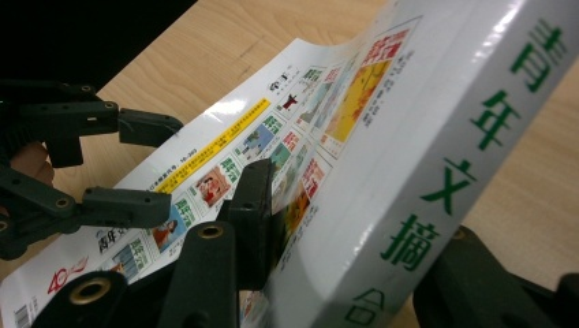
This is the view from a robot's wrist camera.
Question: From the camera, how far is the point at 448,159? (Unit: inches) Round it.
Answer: The depth is 2 inches.

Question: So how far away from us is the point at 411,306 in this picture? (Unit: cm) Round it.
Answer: About 11 centimeters.

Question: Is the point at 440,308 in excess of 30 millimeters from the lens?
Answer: yes

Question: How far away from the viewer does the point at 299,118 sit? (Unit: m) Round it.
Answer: I'd estimate 0.18 meters.

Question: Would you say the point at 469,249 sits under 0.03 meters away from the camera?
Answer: no

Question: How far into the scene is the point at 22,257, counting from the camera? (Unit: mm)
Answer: About 232 millimeters.

